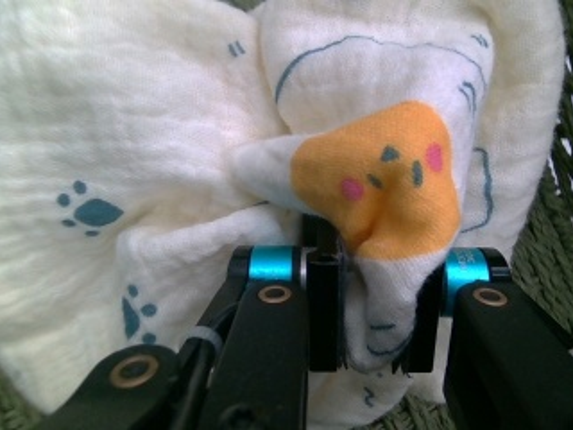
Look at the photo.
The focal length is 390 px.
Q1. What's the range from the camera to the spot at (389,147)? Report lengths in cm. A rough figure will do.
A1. The depth is 7 cm.

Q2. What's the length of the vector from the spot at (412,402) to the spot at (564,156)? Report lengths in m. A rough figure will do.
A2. That's roughly 0.10 m.

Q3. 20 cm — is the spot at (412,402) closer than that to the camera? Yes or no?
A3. Yes

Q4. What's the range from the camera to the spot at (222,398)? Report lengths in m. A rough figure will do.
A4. The spot at (222,398) sits about 0.05 m away.

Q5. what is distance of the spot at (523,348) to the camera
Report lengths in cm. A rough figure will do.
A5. Depth: 6 cm.

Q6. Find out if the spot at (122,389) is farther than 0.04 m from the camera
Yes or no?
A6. Yes

